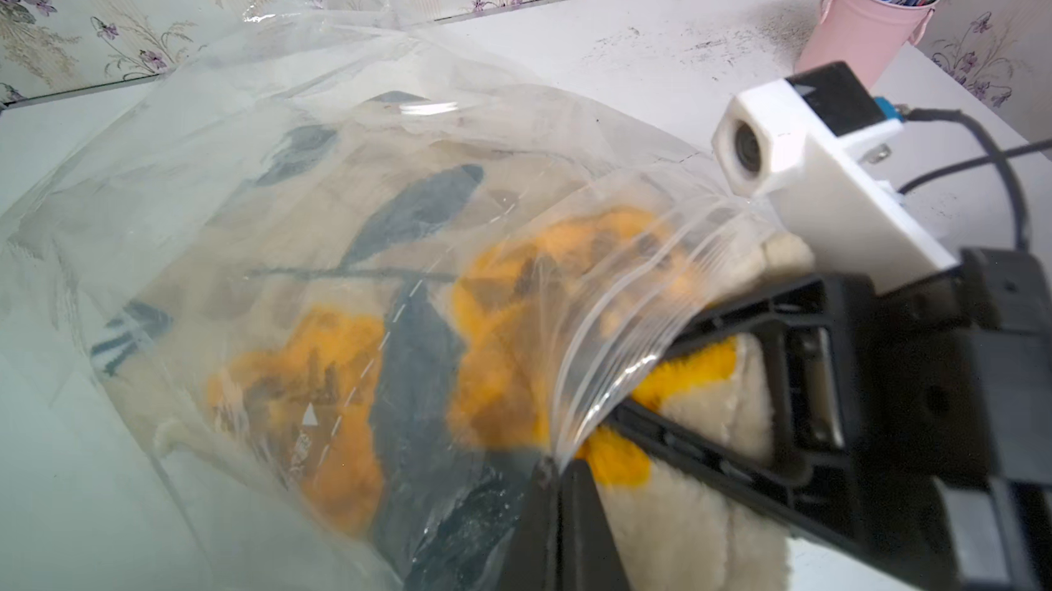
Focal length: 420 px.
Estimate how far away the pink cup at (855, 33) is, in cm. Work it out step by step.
Real span ≈ 8.8 cm
Endpoints: (819, 17), (897, 52)
Apparent span = √((897 − 819)² + (52 − 17)²) = 85 px
Distance = focal length × real span ÷ apparent span = 420 × 8.8 ÷ 85 = 43.5 cm
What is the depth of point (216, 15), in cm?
50.5
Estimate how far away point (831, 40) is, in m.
0.47
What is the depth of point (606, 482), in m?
0.13
